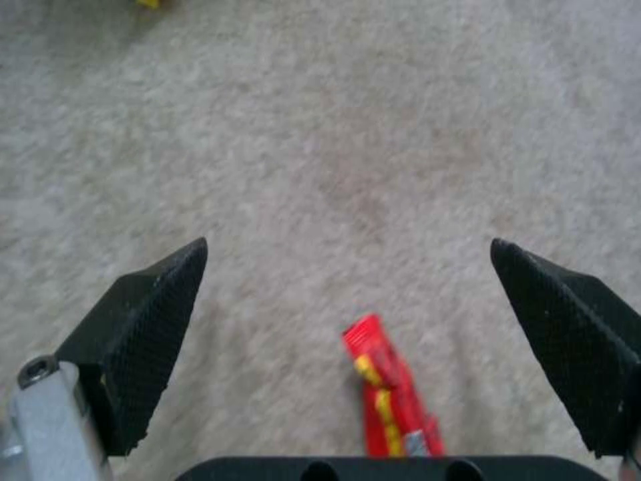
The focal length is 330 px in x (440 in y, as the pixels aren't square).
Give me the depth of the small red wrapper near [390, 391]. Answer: 130 millimeters.
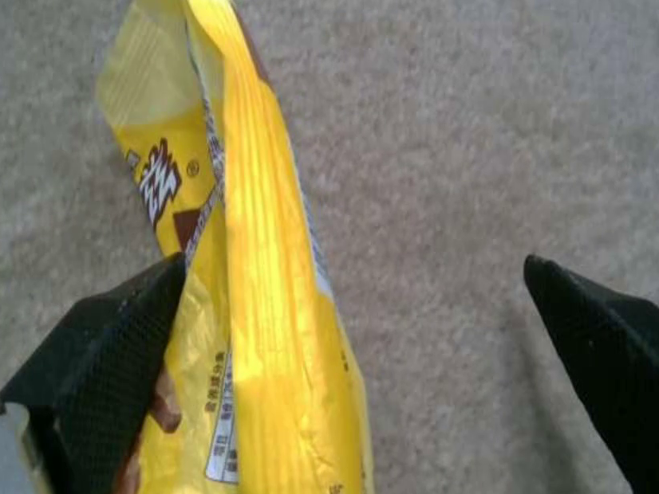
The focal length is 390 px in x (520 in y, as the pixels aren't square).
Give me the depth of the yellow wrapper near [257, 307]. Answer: 82 millimeters.
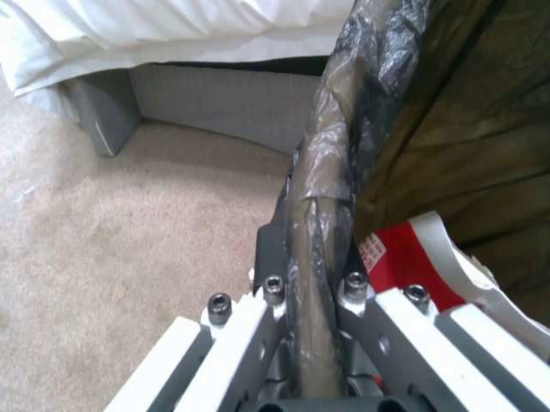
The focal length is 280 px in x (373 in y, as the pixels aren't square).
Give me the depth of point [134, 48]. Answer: 535 millimeters.
